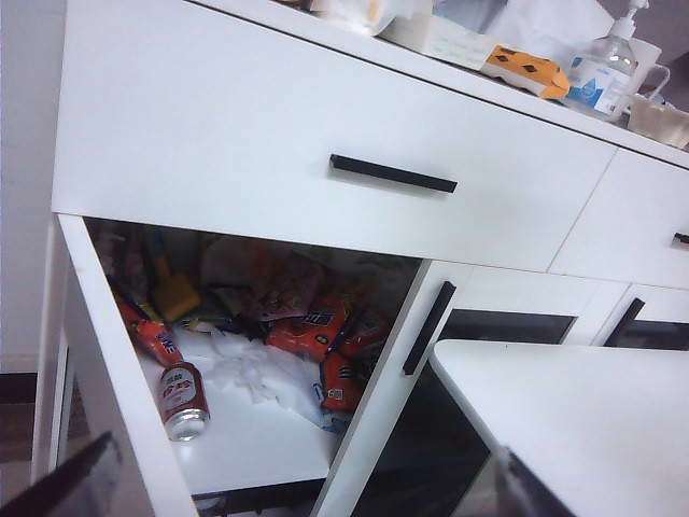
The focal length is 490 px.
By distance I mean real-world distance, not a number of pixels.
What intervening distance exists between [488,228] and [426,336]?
162 mm

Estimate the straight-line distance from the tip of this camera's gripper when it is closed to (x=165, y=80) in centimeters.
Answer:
36.5

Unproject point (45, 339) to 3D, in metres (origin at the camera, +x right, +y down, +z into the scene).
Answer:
(-0.291, 0.075, 0.463)

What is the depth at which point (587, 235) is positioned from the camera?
67.2 centimetres

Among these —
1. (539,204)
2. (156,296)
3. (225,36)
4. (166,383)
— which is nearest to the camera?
(225,36)

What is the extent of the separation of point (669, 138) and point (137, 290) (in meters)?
0.860

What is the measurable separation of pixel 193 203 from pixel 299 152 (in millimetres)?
108

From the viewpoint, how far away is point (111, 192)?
1.357 ft

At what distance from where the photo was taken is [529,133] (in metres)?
0.542

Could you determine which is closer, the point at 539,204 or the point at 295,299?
the point at 539,204

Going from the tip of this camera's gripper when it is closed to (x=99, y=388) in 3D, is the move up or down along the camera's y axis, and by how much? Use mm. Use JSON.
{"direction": "down", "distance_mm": 40}

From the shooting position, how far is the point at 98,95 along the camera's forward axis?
14.61 inches

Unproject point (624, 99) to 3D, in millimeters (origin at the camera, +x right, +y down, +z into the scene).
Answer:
(385, -228, 698)

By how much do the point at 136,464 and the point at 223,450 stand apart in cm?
54.3

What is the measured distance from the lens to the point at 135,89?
14.89 inches

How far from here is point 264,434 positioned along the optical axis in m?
0.790

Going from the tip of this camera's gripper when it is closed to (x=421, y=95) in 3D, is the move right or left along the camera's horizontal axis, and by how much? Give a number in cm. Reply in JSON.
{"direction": "right", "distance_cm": 7.4}

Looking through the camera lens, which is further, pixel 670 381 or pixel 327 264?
pixel 327 264

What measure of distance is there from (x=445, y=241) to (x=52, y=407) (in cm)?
45.2

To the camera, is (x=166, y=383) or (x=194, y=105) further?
(x=166, y=383)

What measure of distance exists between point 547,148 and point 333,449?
56.8 cm

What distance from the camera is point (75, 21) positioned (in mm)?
341

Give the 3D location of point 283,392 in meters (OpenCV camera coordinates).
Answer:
(-0.123, 0.233, 0.857)

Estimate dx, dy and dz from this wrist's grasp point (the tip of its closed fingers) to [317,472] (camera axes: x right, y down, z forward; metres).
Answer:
(-0.048, 0.293, 0.668)

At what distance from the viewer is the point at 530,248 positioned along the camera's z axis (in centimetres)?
64.6

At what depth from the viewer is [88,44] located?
0.351m

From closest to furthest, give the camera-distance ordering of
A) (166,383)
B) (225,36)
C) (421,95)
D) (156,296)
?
(225,36), (421,95), (166,383), (156,296)
